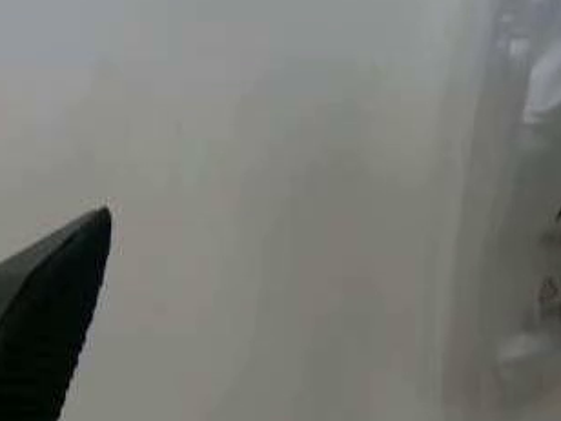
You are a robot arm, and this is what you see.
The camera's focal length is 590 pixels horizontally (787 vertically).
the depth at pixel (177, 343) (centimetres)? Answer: 54.5
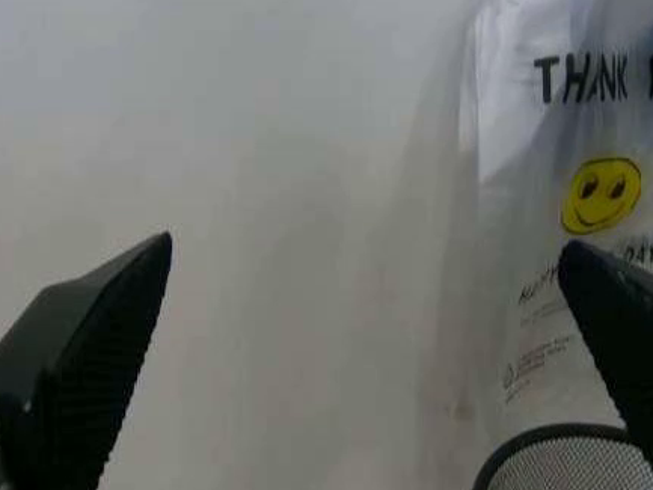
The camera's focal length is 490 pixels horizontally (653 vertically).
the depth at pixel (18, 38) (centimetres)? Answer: 45.3
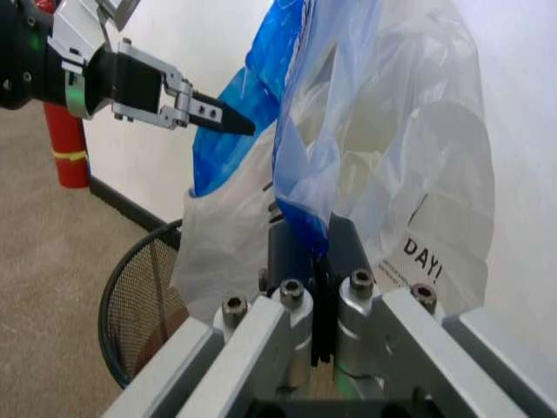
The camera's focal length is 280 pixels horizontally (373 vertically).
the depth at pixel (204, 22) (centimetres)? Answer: 55.1
